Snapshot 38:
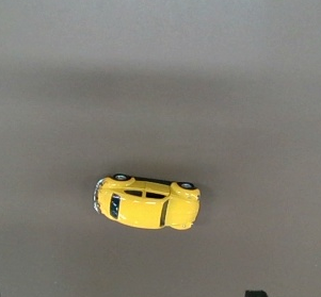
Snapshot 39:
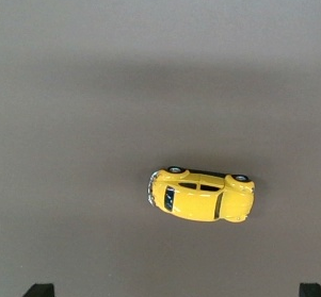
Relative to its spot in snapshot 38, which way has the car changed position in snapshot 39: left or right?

right

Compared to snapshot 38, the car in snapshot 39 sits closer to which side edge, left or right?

right

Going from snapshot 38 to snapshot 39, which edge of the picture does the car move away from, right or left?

left

